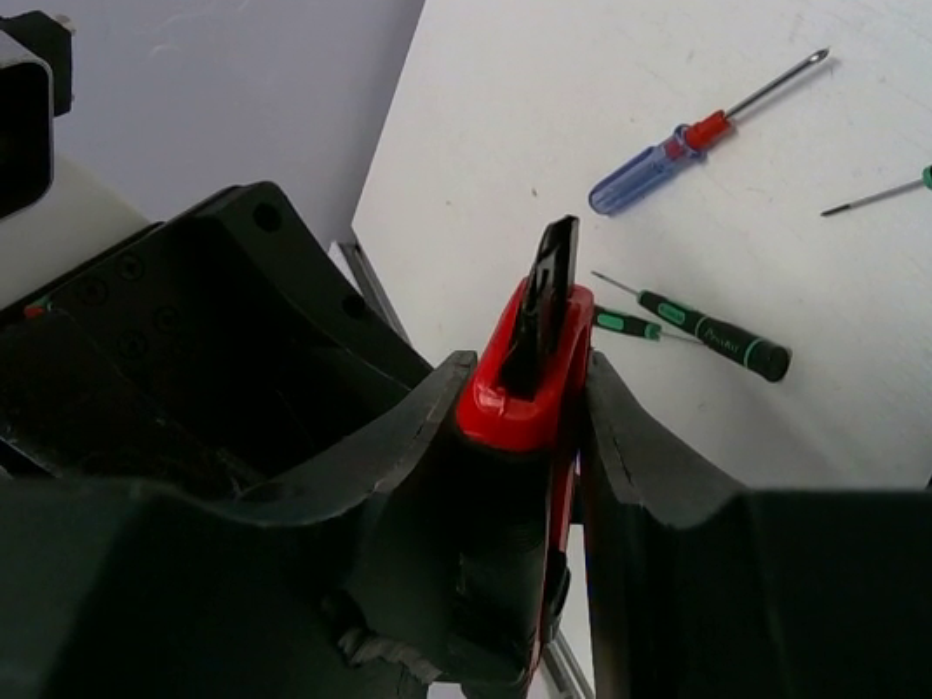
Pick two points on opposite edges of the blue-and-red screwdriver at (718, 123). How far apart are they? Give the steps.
True span ≈ 15.6 cm
Edges: (591, 206), (828, 53)
Span in pixels = √((828 - 591)² + (206 - 53)²) = 282 px
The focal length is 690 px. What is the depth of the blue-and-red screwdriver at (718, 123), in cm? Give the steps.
Distance = focal length · true span / span in pixels = 690 · 15.6 / 282 = 38.2 cm
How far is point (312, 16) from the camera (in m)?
0.613
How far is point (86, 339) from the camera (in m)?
0.138
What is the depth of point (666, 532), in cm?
4.3
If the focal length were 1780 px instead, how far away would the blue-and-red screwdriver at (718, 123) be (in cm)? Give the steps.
Distance = focal length · true span / span in pixels = 1780 · 15.6 / 282 = 98.5 cm
